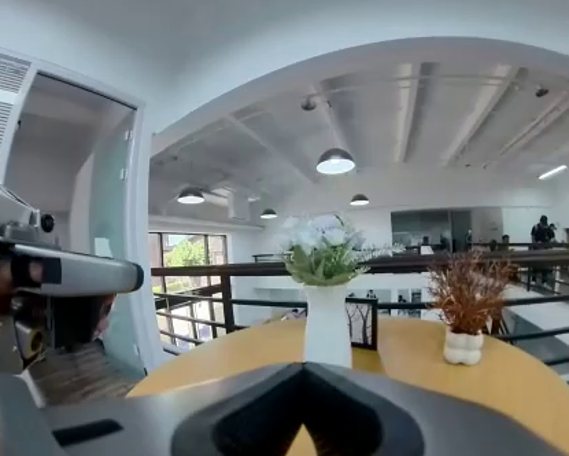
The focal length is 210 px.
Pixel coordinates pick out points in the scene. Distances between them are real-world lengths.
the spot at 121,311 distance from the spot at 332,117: 3941 mm
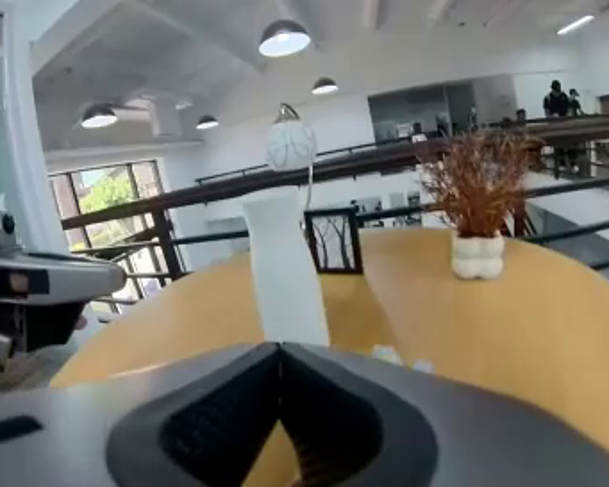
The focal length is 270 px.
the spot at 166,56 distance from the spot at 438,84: 5331 mm
